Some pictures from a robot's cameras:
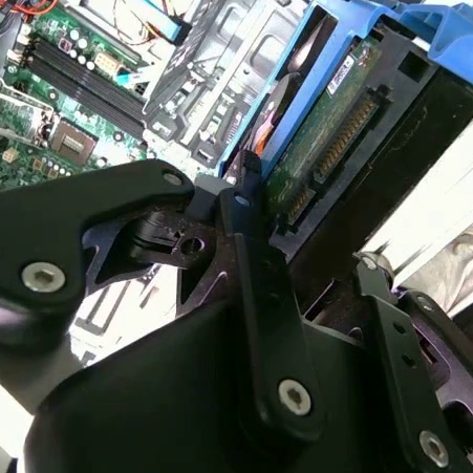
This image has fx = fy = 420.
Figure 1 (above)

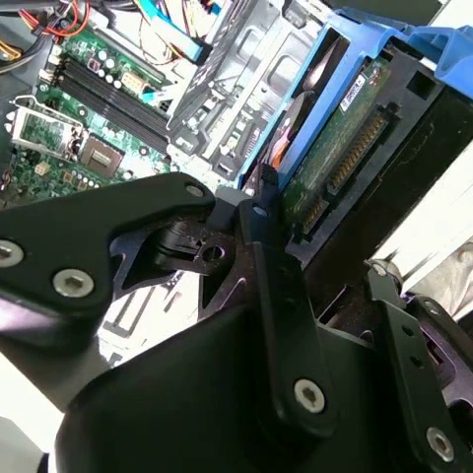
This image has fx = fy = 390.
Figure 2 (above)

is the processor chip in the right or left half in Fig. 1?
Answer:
left
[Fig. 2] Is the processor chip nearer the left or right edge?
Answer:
left
